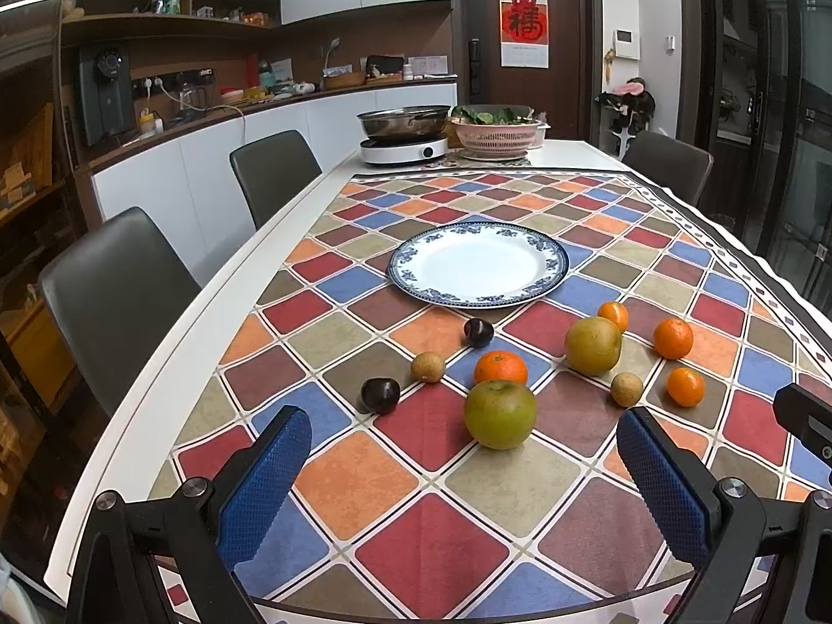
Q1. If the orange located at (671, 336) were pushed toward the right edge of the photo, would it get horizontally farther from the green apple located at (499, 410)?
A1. yes

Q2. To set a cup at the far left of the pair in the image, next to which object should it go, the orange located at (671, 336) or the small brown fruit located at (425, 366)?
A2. the small brown fruit

